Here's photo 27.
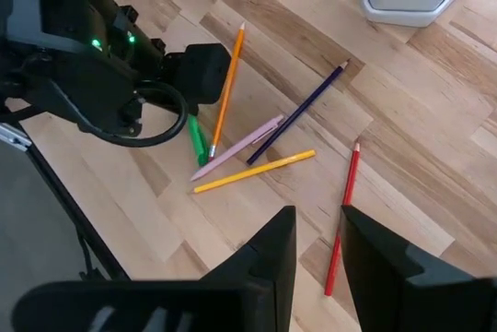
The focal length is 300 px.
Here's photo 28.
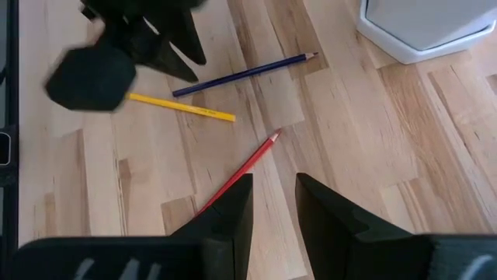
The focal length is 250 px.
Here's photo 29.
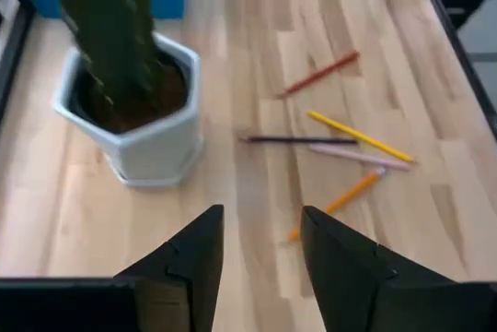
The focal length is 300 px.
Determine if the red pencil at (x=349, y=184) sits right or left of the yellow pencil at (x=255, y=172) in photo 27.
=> right
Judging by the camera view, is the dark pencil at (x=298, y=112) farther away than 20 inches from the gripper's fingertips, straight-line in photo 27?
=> no
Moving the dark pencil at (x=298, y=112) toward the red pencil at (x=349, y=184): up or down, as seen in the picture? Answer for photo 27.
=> down
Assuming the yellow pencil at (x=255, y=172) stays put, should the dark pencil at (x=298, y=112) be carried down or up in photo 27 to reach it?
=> down
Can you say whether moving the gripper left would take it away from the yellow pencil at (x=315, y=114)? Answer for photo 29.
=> yes
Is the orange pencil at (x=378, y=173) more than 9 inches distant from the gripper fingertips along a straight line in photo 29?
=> yes
